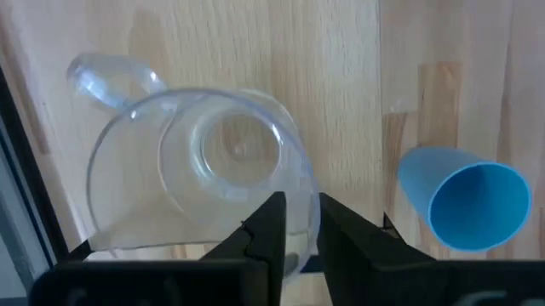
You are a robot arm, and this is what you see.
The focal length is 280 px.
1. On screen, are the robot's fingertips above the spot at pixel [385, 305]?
yes
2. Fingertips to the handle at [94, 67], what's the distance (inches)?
5.4
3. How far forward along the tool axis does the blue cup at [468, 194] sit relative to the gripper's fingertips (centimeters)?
13.5
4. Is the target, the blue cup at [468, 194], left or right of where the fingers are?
right
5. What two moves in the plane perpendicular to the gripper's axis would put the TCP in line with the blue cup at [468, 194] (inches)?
6.8 right, 2.6 down
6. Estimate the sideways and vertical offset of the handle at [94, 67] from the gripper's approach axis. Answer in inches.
4.4 left, 2.0 up
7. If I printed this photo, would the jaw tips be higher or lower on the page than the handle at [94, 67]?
lower
